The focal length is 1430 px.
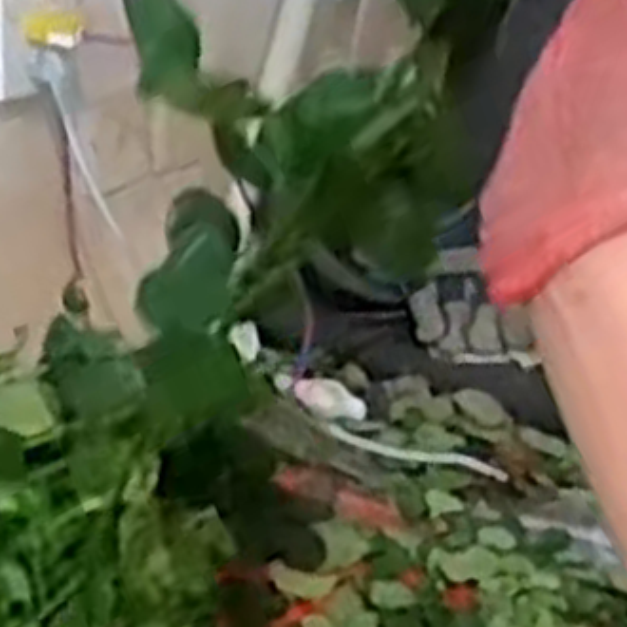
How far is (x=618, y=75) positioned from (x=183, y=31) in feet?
0.66

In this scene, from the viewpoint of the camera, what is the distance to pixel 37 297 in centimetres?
128.4

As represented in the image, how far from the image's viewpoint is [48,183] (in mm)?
1279

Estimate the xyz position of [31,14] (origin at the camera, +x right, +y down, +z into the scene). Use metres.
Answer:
(-0.234, -0.249, 1.194)

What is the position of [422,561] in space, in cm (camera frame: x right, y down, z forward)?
(8.8, 19.6, 115.7)

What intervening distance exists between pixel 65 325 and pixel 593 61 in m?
0.78

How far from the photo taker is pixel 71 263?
1311mm

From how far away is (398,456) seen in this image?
1299mm

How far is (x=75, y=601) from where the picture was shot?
2.773 ft

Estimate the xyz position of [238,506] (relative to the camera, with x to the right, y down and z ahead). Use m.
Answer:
(-0.058, 0.152, 1.167)

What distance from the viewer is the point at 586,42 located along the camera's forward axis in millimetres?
368

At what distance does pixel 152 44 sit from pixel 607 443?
23.8cm

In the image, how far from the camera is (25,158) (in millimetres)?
1254

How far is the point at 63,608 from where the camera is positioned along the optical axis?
845 millimetres

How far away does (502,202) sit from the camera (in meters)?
0.39
